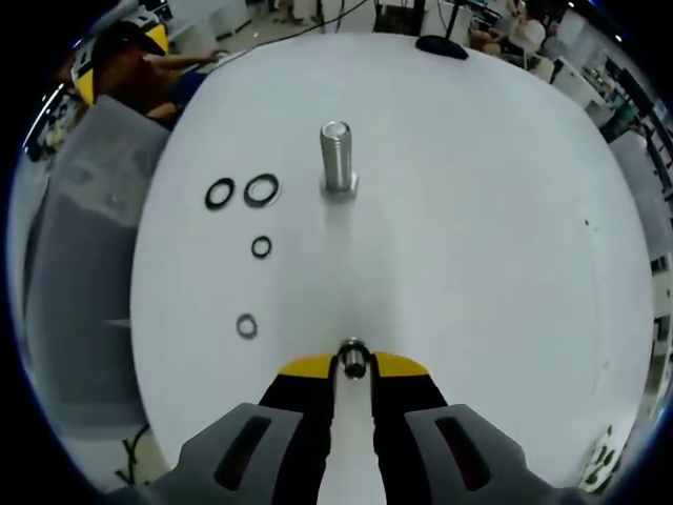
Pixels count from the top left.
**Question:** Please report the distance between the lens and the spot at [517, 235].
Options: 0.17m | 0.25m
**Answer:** 0.17m

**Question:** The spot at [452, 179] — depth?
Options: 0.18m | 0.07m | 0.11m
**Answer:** 0.18m

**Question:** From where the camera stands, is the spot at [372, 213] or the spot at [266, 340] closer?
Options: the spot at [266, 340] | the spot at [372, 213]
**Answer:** the spot at [266, 340]

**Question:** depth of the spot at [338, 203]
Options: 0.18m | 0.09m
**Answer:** 0.18m

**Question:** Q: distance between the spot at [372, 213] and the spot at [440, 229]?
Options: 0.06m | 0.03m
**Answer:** 0.06m

